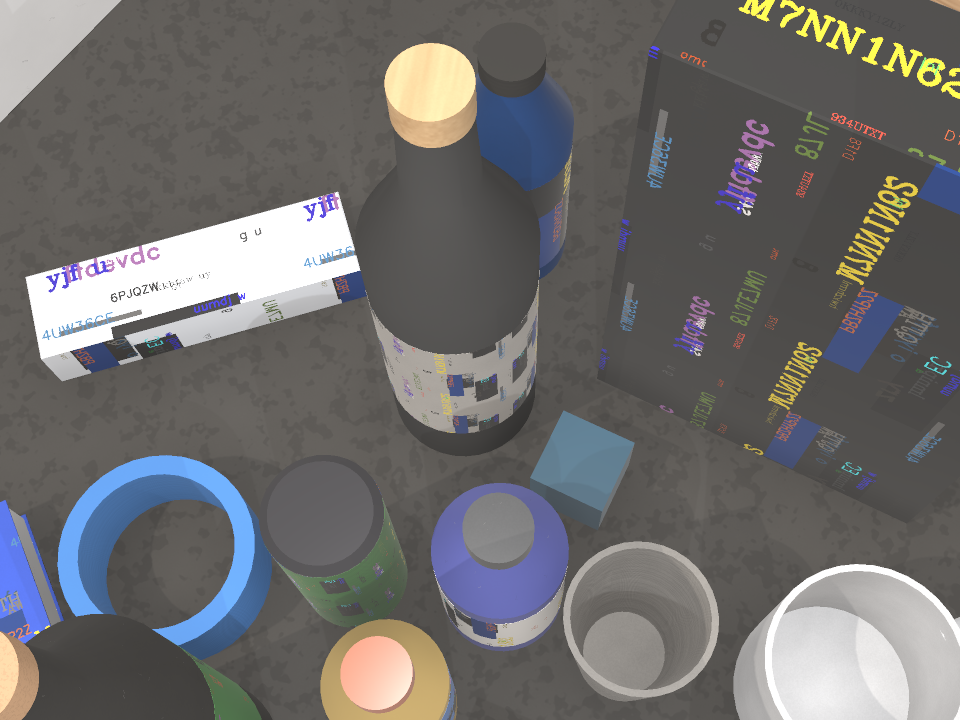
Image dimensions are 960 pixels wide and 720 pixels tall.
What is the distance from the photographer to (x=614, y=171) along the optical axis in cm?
76.4

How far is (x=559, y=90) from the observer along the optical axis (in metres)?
0.62

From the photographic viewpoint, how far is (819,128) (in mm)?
422

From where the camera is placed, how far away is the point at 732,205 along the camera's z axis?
0.49 meters

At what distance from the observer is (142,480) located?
0.66 meters

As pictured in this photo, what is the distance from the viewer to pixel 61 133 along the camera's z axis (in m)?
0.78

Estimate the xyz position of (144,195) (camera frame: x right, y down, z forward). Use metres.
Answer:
(-0.193, -0.094, 0.767)

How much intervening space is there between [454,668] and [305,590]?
110 millimetres

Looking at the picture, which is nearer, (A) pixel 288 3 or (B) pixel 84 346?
(B) pixel 84 346

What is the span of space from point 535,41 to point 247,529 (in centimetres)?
26.8

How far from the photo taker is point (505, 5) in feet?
2.64

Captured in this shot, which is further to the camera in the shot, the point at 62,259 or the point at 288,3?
the point at 288,3

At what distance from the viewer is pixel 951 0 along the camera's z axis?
843 millimetres

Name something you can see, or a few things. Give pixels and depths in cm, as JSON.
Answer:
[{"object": "box", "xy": [194, 287], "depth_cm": 70.6}, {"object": "cup", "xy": [640, 621], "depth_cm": 66.9}]

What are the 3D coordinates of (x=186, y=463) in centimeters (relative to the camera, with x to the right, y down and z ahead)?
(-14.5, 5.1, 65.9)

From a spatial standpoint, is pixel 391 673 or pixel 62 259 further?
pixel 62 259

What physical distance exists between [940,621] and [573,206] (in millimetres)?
303

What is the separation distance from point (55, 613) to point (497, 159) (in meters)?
0.32
